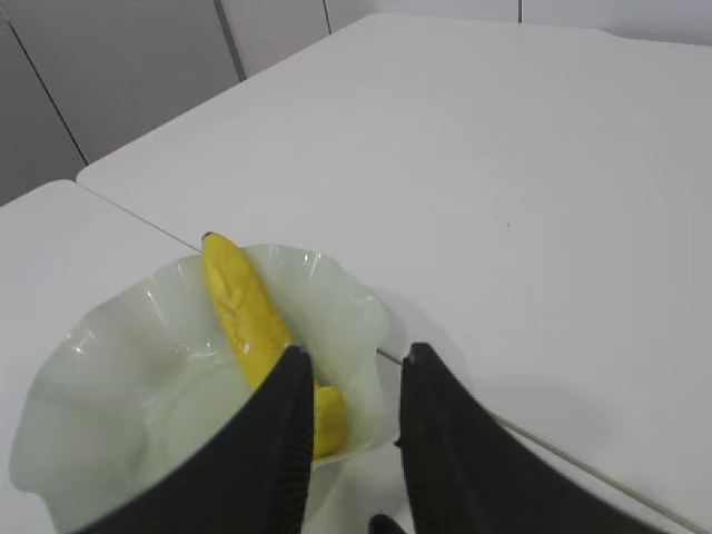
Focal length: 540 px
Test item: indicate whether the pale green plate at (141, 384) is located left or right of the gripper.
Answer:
left
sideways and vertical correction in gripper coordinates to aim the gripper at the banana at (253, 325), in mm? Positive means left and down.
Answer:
(+63, +124)
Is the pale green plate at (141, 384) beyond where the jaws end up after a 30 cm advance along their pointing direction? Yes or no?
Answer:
no
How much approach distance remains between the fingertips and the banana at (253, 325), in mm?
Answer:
209
